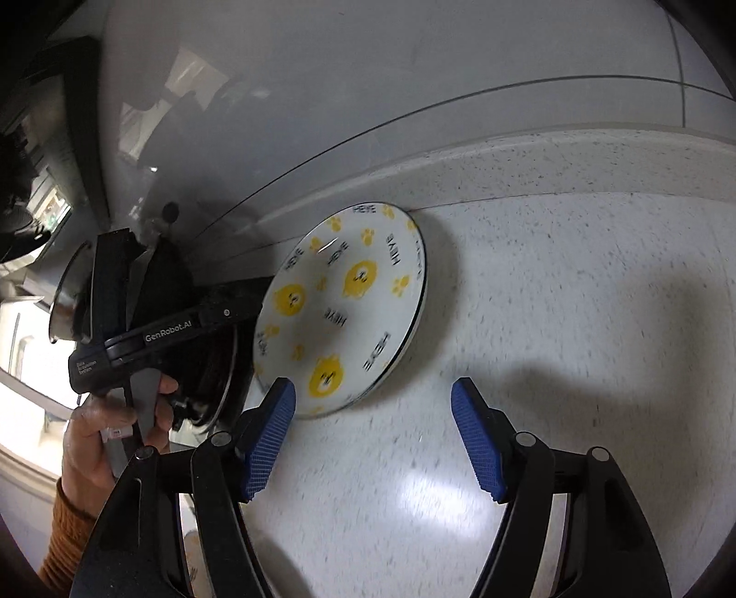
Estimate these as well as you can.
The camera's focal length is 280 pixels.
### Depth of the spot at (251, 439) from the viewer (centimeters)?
about 7.7 centimeters

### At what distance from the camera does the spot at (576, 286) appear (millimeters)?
about 144 millimeters

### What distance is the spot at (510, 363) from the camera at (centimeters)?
about 15.3 centimeters

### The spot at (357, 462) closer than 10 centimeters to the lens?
no

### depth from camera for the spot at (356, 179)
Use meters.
about 0.246 meters

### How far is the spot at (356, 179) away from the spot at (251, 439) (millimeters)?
about 235 millimeters

